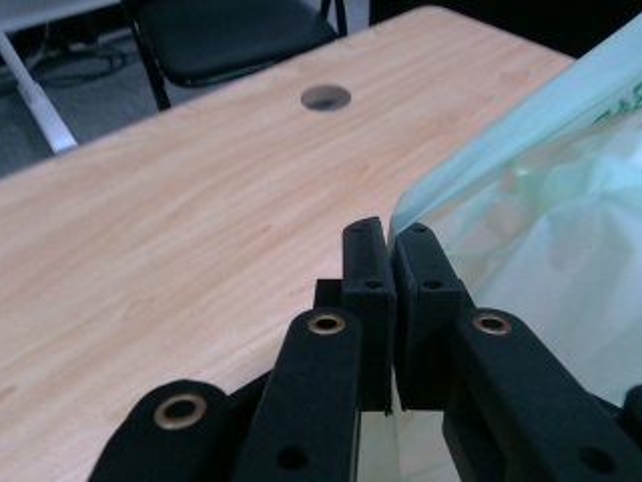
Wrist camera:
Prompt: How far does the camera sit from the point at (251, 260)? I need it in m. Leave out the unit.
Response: 0.300

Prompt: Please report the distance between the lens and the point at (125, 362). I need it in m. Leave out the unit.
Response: 0.255

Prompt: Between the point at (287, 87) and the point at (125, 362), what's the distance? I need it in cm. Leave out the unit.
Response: 30.5

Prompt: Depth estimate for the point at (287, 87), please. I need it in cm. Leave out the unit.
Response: 44.5

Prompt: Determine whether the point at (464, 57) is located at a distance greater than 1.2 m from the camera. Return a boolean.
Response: False

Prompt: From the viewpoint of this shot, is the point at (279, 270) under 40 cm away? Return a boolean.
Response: True

